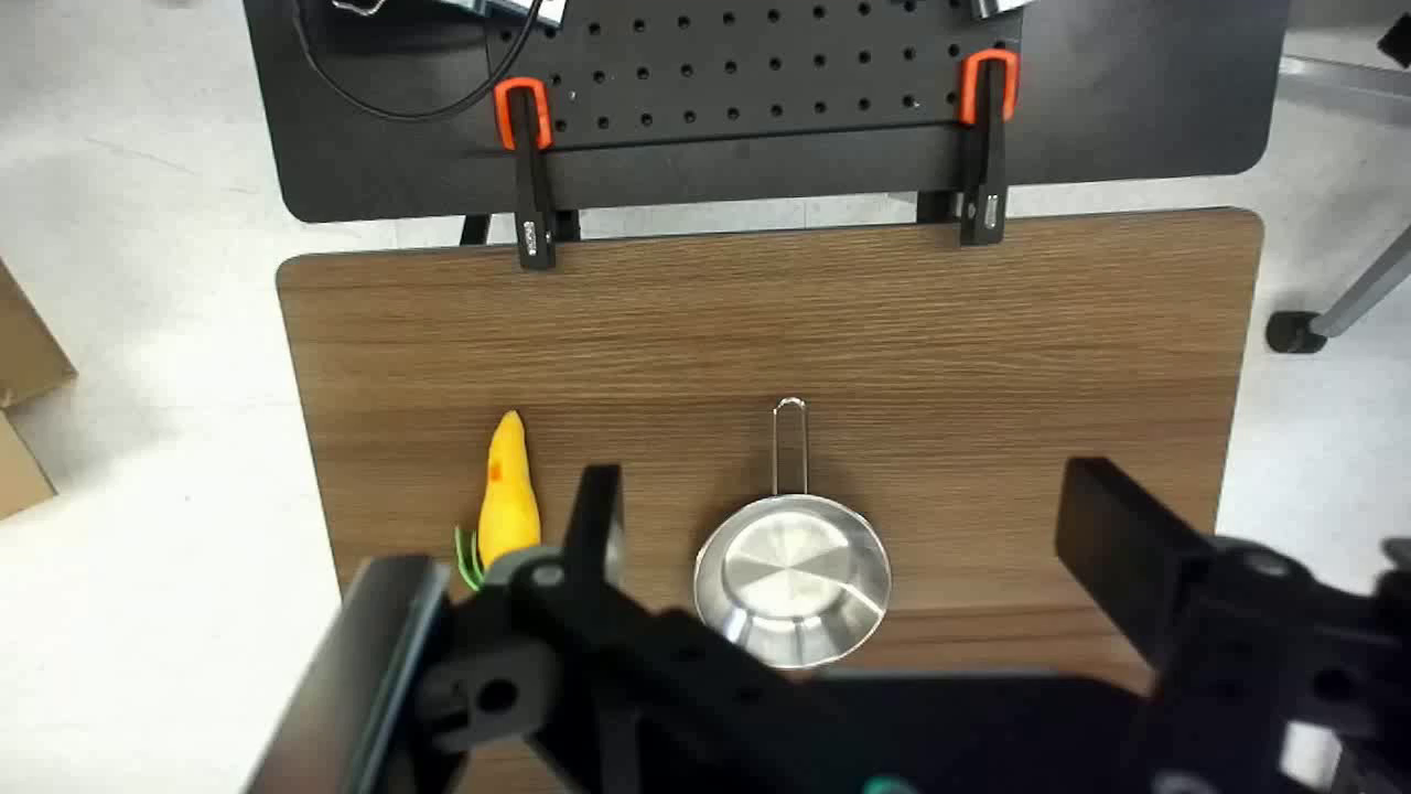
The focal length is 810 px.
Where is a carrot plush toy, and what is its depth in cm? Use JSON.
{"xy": [509, 490], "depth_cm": 52.9}
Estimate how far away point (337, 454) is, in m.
0.56
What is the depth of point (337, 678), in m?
0.09
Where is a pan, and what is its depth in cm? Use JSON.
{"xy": [792, 580], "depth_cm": 57.7}
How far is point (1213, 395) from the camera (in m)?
0.54
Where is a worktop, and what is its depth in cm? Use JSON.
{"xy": [773, 310], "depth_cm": 52.2}
